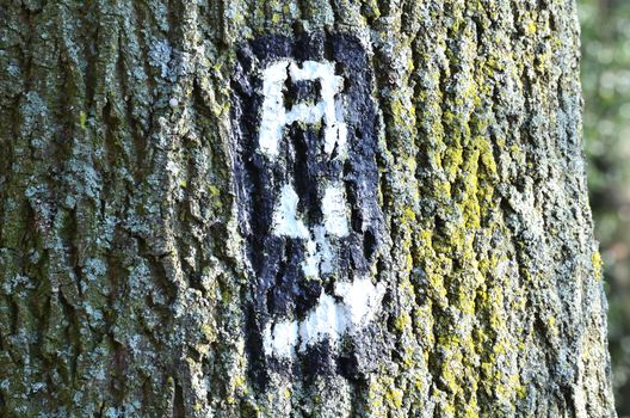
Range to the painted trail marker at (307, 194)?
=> around 0.77m
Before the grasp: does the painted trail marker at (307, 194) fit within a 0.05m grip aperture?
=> no
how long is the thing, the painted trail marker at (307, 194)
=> around 0.20m
